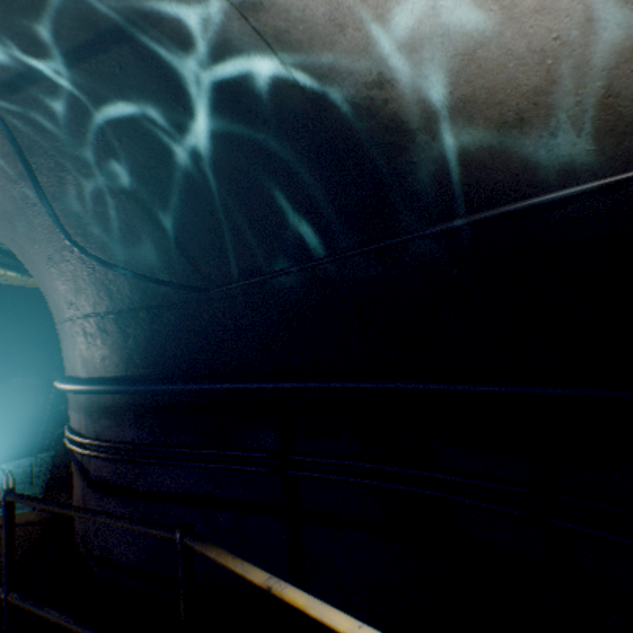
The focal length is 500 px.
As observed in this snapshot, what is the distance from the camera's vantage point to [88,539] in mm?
4910

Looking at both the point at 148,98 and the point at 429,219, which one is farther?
the point at 148,98

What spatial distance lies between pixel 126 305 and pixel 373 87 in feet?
9.03

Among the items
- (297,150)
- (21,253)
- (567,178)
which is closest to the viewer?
(567,178)

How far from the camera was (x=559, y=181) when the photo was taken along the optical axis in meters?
2.00

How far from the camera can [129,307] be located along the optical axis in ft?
13.5

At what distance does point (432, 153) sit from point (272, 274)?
1.31m

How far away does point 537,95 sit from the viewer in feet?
6.16

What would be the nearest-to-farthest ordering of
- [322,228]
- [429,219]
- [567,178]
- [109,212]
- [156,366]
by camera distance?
[567,178]
[429,219]
[322,228]
[109,212]
[156,366]

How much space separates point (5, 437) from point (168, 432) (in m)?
12.3

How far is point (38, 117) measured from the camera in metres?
3.32

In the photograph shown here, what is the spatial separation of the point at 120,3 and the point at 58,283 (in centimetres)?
282

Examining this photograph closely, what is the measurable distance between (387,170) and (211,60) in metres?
1.11

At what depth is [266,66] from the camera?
99.0 inches

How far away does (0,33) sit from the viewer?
276 centimetres

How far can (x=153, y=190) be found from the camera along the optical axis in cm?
351

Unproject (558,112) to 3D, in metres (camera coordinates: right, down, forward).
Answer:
(0.95, -0.81, 1.87)

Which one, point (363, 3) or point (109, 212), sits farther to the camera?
point (109, 212)

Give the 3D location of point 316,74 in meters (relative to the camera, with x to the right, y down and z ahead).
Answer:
(0.00, -1.22, 2.42)

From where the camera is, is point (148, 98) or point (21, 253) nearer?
point (148, 98)

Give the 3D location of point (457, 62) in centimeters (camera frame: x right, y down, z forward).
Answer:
(59, -107, 199)

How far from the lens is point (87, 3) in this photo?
8.12 ft

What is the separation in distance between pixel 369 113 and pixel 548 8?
935mm
